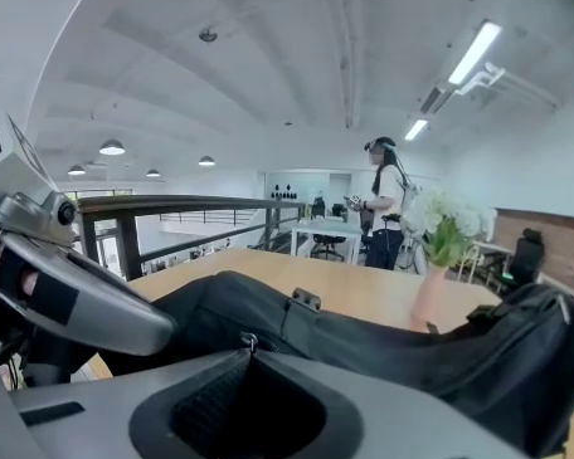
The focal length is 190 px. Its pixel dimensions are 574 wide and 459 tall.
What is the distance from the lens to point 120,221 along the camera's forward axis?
0.505m

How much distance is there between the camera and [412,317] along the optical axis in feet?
1.265

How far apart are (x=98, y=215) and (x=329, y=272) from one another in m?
0.787

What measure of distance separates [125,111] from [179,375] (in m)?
5.435

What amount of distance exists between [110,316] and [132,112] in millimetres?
5432

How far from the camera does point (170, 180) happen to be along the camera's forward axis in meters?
5.418

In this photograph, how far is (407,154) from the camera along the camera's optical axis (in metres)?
4.869

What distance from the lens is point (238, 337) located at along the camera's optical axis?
0.345ft

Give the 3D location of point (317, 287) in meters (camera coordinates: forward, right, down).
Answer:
(0.526, 0.091, 0.162)

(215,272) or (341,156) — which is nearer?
(215,272)

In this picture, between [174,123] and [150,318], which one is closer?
[150,318]

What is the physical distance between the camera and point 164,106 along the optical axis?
355.8 cm

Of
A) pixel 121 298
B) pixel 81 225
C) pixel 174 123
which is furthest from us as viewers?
pixel 174 123

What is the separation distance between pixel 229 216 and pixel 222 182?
120.2 centimetres

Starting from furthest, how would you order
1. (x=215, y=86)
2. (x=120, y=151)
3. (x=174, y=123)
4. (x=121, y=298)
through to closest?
(x=174, y=123), (x=215, y=86), (x=120, y=151), (x=121, y=298)

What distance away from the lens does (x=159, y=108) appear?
351.7 cm

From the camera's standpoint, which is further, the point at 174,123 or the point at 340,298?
the point at 174,123

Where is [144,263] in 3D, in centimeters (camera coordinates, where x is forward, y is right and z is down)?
(59.3, -54.5, 11.7)

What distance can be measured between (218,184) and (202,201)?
207.39 inches

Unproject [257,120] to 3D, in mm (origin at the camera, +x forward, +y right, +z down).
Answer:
(5039, -731, -3088)

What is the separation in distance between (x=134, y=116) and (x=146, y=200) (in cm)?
492.2

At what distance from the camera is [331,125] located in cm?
535.6

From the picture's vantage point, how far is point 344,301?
45.6cm
